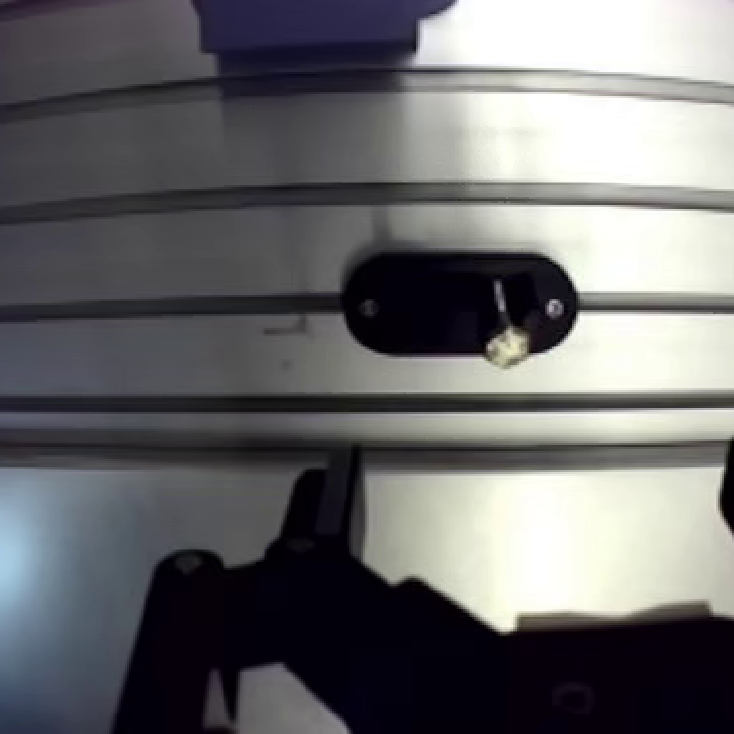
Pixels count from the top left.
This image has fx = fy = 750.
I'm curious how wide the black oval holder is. Approx. 4.5cm
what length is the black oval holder Approx. 10.4cm
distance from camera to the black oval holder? Approx. 32.4cm
